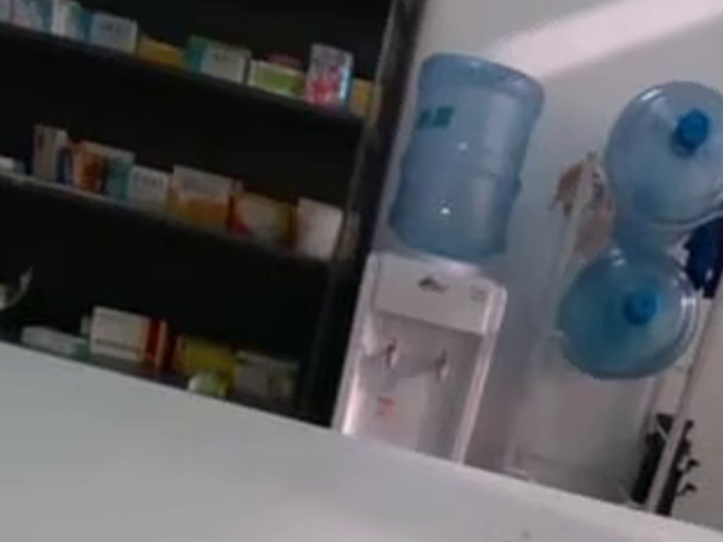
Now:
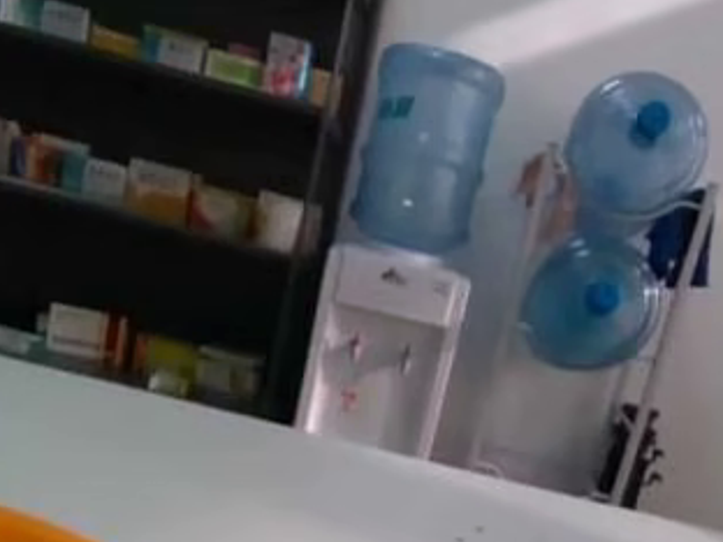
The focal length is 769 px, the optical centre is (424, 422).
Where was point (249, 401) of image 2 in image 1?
[285, 405]
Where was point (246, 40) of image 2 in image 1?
[289, 51]
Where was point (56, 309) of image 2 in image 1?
[99, 312]
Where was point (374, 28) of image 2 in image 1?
[414, 39]
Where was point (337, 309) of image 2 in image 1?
[374, 315]
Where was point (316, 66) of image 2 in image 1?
[356, 76]
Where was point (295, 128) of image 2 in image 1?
[336, 137]
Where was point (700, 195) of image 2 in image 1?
out of view
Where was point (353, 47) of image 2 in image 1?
[394, 58]
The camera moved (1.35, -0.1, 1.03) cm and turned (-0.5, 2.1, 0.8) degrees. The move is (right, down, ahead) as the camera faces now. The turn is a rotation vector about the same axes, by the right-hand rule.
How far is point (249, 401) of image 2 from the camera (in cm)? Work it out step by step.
In image 1: (285, 405)
Lens distortion: small
Without the rotation = (285, 405) rotated by (0.5, -2.1, -0.8) degrees = (255, 400)
Disparity in x = 255 - 249 = 6 px, too small to triangulate
Depth by eye ≈ 184.0 cm
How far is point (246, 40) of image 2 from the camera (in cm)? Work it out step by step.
In image 1: (289, 51)
Lens distortion: small
Without the rotation = (289, 51) rotated by (0.5, -2.1, -0.8) degrees = (254, 42)
Disparity in x = 254 - 246 = 8 px, too small to triangulate
Depth by eye ≈ 178.1 cm
